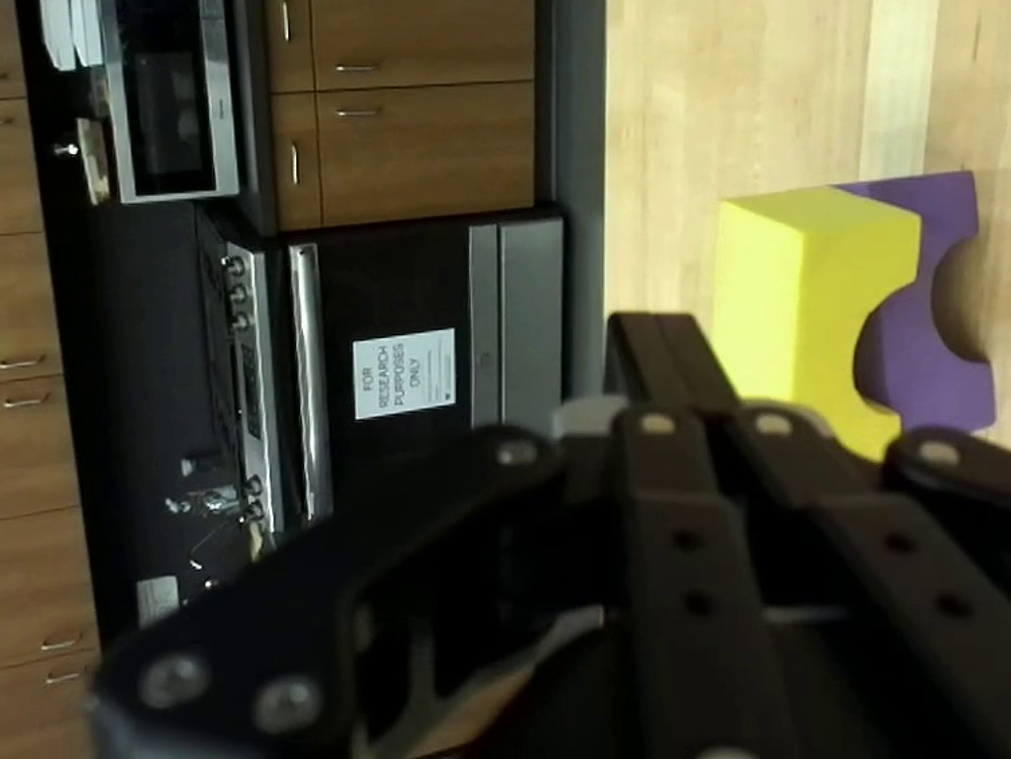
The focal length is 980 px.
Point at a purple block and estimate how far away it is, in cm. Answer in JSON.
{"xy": [913, 352], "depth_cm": 27.9}
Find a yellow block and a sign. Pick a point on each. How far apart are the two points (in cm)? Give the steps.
Yellow block: at (762, 302), depth ≈ 26.6 cm
Sign: at (404, 374), depth ≈ 268.4 cm
Offset in the image plane ≈ 39.0 cm
Depth offset = 268.4 - 26.6 = 241.8 cm
Straight-line distance = √(offset in the image plane² + depth offset²) = √(39.0² + 241.8²) = 244.9 cm
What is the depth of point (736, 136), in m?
0.395
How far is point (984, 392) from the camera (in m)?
0.290
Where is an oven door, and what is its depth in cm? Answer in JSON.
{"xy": [389, 276], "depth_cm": 260.0}
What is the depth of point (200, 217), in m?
2.769
